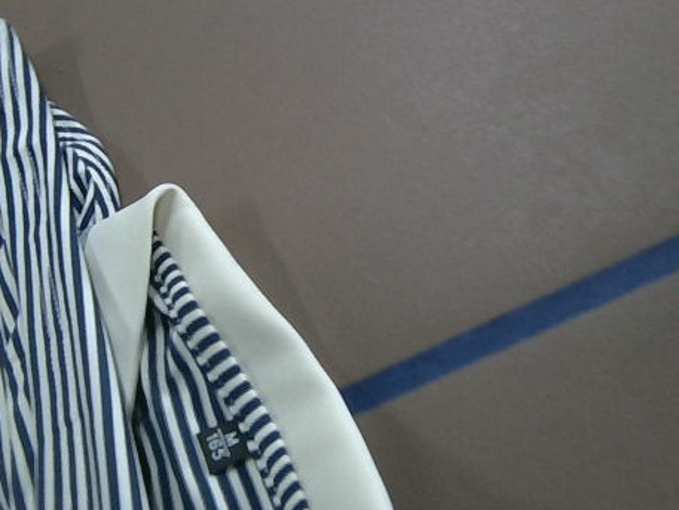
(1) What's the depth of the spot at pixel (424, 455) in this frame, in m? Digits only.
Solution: 0.200
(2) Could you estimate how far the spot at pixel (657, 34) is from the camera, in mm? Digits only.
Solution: 232
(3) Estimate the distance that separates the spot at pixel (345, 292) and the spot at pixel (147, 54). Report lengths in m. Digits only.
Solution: 0.160
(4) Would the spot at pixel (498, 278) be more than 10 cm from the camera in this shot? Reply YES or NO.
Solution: YES
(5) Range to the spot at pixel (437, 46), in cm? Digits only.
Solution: 26.0
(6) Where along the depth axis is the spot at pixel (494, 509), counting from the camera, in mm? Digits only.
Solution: 189
